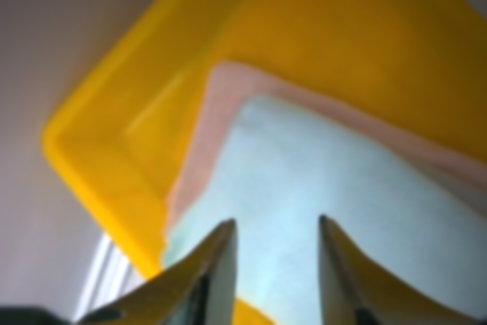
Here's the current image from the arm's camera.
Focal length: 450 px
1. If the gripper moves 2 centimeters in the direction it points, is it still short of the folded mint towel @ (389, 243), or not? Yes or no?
Yes
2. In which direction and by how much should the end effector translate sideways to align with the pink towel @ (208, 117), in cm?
Just about 4.8 centimeters to the left.
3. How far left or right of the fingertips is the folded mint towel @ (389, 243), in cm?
6.4 centimeters to the right, approximately.
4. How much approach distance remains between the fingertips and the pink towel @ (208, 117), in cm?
Roughly 14.5 centimeters ahead of the tips.
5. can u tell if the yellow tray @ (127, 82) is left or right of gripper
The yellow tray @ (127, 82)? left.
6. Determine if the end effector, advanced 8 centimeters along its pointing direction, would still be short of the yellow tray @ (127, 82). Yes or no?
Yes
